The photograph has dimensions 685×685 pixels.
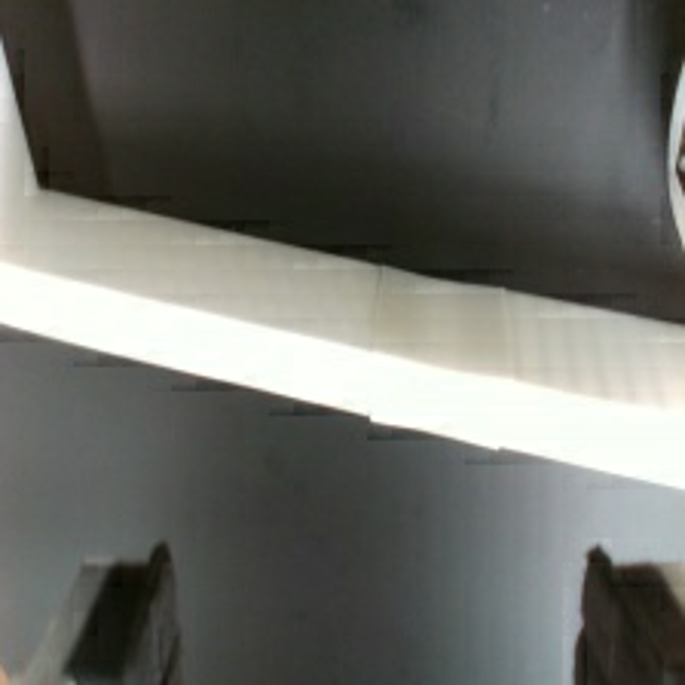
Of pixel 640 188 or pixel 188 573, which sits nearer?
pixel 640 188

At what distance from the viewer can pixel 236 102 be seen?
18.5cm

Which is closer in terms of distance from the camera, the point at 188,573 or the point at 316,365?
the point at 316,365

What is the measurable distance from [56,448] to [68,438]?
0.041 feet

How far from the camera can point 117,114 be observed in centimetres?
19.5

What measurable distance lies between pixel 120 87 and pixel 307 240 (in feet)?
0.262

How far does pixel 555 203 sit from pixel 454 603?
16.3cm

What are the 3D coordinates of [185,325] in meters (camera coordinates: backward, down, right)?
(-0.191, -0.003, -0.064)

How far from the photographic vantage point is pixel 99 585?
7.7 centimetres

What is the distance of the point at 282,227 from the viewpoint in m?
0.204

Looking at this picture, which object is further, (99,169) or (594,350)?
(99,169)

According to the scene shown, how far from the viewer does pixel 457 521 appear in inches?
10.34

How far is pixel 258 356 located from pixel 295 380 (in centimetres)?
1.5

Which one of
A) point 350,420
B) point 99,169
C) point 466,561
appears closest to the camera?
point 99,169

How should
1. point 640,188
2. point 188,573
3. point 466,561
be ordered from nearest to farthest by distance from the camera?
point 640,188, point 466,561, point 188,573

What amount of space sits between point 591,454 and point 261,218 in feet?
0.461

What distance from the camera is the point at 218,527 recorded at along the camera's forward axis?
0.299 meters

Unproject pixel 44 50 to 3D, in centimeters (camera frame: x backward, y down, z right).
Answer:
(-18.9, -6.3, -11.8)

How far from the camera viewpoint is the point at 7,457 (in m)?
0.303

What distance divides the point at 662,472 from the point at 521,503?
7.5 centimetres

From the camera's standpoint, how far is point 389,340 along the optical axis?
0.184m

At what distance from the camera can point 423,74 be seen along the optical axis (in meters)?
0.170

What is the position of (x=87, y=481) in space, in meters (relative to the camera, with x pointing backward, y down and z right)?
(-0.301, 0.050, -0.161)
